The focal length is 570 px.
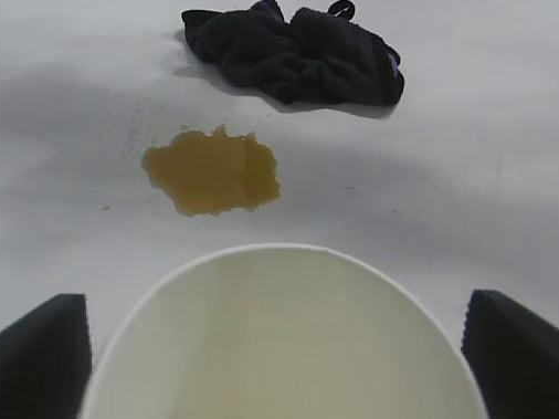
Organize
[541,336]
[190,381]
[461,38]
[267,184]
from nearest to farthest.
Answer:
[541,336]
[190,381]
[267,184]
[461,38]

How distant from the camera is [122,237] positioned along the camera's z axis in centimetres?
22.5

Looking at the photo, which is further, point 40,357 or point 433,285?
point 433,285

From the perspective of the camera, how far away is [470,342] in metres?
0.118

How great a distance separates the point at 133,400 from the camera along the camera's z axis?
10.6cm

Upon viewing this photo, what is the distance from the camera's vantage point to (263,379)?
14.9 cm

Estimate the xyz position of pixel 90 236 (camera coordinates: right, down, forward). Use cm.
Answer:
(-7.4, 1.0, 22.4)

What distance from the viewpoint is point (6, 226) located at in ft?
0.734

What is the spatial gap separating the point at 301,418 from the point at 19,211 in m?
0.145

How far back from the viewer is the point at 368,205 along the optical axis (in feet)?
0.828

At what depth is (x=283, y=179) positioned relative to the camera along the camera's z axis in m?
0.261

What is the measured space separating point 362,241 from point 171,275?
130 millimetres

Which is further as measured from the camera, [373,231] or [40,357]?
[373,231]

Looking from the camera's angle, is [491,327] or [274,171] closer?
[491,327]

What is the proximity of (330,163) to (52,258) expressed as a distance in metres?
0.131

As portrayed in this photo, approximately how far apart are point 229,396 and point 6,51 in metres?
0.272

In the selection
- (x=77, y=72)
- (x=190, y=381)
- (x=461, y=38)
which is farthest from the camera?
(x=461, y=38)

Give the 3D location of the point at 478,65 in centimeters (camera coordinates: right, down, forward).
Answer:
(12.7, -9.1, 36.2)

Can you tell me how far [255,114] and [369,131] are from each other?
0.060 meters

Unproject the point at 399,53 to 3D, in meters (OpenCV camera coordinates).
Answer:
(0.077, -0.100, 0.365)

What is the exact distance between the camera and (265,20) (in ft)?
1.037

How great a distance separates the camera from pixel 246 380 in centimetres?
14.8

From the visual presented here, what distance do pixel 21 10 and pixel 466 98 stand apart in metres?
0.286
